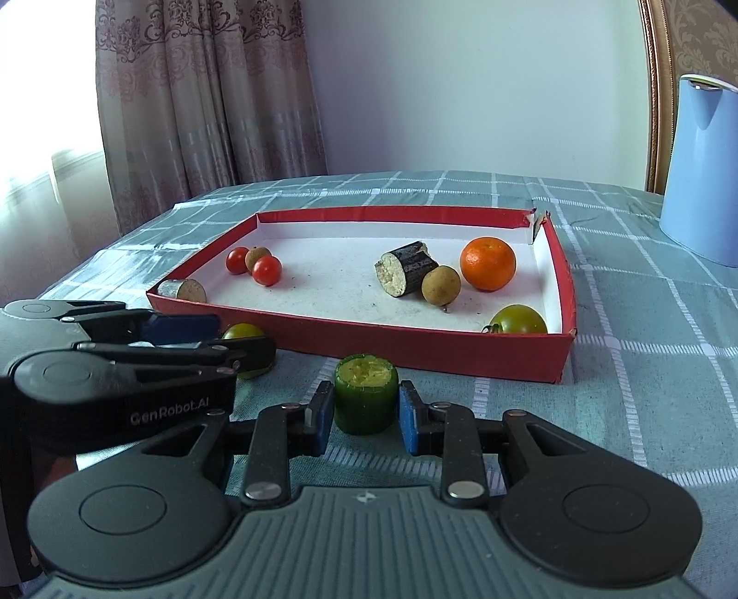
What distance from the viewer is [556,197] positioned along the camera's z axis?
0.45 meters

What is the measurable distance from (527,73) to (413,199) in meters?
0.78

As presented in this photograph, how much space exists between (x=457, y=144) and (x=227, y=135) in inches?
31.02

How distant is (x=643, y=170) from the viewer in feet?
2.38

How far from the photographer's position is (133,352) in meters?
0.11

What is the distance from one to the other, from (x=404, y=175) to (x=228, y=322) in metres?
0.50

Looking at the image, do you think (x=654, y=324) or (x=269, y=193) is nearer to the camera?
(x=654, y=324)

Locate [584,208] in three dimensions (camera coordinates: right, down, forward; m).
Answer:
(0.311, -0.142, 0.405)

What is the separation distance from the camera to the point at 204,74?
2.706 feet

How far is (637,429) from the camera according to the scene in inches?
5.17

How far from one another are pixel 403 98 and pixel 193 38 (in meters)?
0.76

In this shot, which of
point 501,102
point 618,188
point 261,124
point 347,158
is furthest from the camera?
point 347,158

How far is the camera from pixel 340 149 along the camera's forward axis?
133.3 centimetres

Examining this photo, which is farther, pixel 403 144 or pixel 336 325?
pixel 403 144

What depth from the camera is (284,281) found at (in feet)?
1.01

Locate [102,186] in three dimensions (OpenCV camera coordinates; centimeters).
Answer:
(-75.2, -34.7, 72.6)

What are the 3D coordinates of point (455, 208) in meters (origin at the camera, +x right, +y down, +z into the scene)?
(0.089, -0.099, 0.325)

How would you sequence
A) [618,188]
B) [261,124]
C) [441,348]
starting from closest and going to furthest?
[441,348], [618,188], [261,124]

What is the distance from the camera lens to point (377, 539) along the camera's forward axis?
0.149ft

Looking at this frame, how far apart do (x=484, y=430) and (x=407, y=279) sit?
0.555 ft

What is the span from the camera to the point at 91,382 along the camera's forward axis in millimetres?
84

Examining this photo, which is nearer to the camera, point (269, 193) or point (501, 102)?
point (269, 193)

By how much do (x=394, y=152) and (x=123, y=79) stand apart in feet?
3.29
